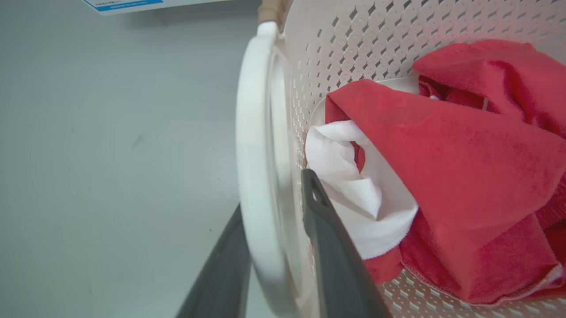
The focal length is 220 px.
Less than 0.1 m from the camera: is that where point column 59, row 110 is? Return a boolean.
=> false
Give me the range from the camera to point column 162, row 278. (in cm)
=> 23.8 cm.
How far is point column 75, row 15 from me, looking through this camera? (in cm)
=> Close to 27.0 cm.
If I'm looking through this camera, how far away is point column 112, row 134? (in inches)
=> 10.3 in.
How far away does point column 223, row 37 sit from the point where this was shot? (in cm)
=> I'd estimate 25.4 cm.
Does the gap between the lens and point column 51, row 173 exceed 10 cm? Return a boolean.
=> true
